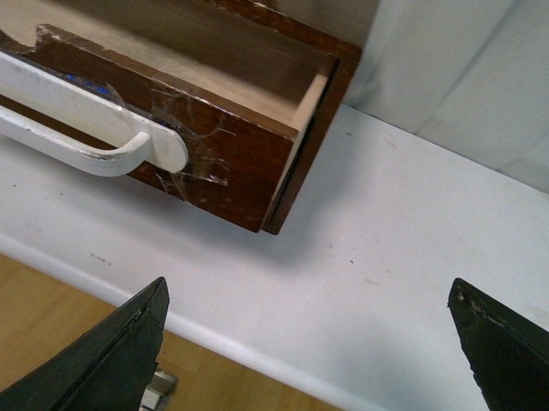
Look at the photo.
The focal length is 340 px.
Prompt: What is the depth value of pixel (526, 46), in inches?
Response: About 17.6 inches

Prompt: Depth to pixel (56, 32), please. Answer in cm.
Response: About 16.5 centimetres

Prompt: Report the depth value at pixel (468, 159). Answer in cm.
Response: About 59.5 centimetres

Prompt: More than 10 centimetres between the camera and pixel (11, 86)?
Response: Yes

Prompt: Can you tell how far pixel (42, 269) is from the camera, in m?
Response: About 0.288 metres

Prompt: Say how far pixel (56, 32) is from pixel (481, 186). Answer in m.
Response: About 0.591 metres

